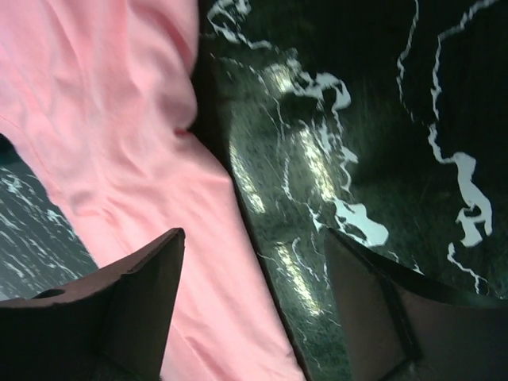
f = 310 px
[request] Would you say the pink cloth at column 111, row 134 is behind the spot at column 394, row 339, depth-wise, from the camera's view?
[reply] Yes.
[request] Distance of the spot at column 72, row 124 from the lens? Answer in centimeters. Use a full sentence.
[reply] The distance between the lens and the spot at column 72, row 124 is 19.5 cm.
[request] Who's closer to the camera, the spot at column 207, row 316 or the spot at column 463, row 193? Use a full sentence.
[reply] Between the spot at column 207, row 316 and the spot at column 463, row 193, the one closer to the camera is the spot at column 463, row 193.
